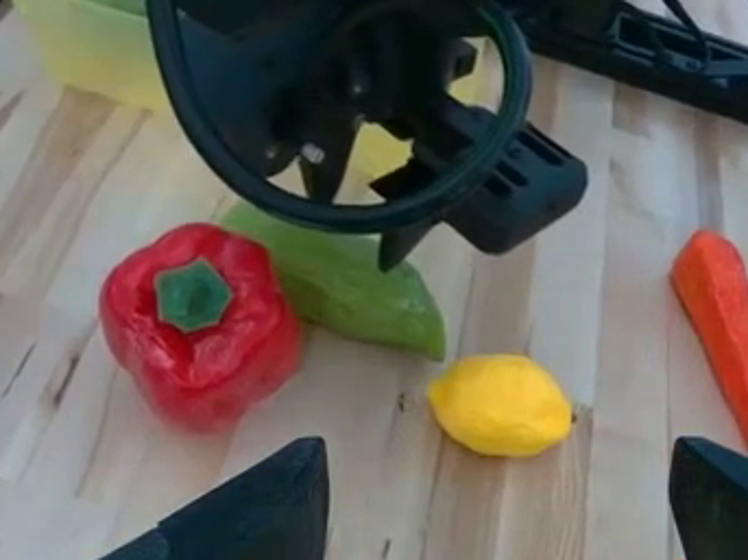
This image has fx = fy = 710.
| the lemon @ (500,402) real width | 4.6 cm |
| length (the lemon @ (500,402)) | 6.6 cm |
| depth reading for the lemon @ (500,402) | 32.5 cm |
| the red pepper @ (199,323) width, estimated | 6.8 cm |
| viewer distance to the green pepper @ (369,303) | 35.3 cm |
